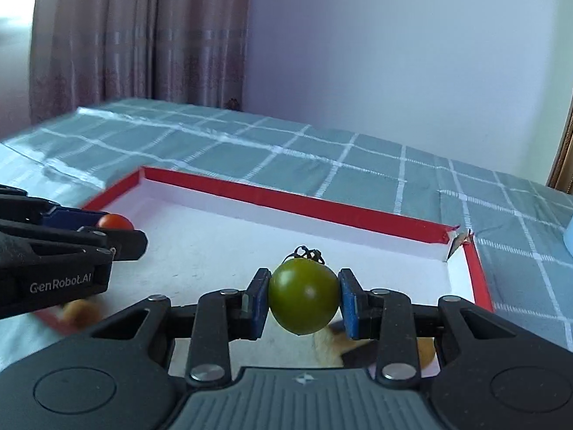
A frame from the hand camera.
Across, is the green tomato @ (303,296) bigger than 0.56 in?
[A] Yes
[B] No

A

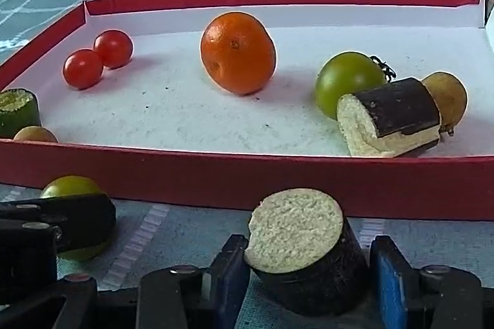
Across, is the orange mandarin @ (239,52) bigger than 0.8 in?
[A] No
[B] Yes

B

